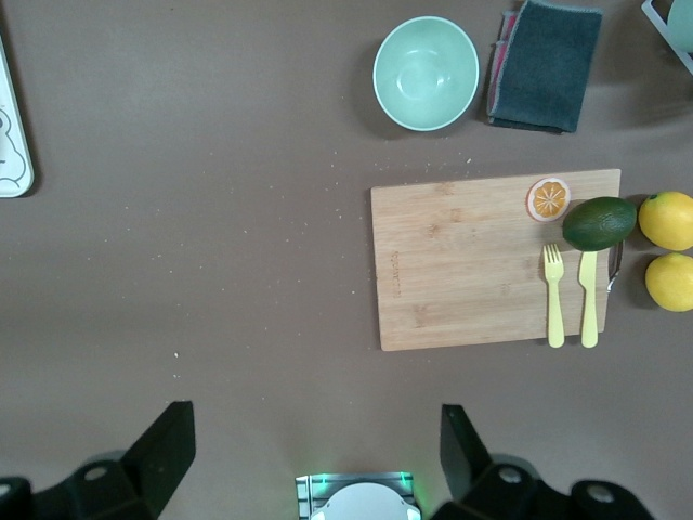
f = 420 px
Q1. If I'm looking through this camera, how far away is pixel (181,90)?
A1. Pixel (181,90) has a depth from the camera of 52.2 cm.

Q2. If I drew a straight line from pixel (646,408) to pixel (437,349), how long would it be?
A2. distance from pixel (646,408) to pixel (437,349) is roughly 36.1 cm

Q3. Let me know the depth of pixel (229,273).
A3. The camera's distance to pixel (229,273) comes out to 59.2 cm.

